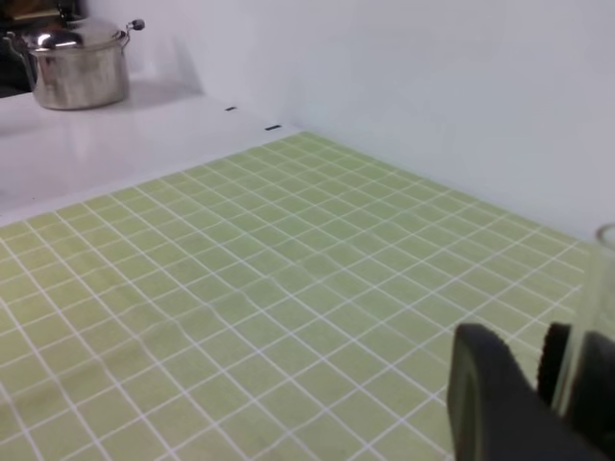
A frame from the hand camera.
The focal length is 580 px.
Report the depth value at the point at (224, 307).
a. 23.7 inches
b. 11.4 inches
a. 23.7 inches

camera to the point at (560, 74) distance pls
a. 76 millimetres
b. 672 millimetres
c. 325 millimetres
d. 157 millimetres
b. 672 millimetres

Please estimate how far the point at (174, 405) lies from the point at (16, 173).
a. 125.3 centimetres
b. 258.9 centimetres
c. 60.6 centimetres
c. 60.6 centimetres

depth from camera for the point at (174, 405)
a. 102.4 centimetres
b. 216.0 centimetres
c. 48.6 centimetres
c. 48.6 centimetres

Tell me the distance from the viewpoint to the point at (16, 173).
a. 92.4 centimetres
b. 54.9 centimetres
a. 92.4 centimetres

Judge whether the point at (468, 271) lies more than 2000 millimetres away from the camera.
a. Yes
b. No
b. No

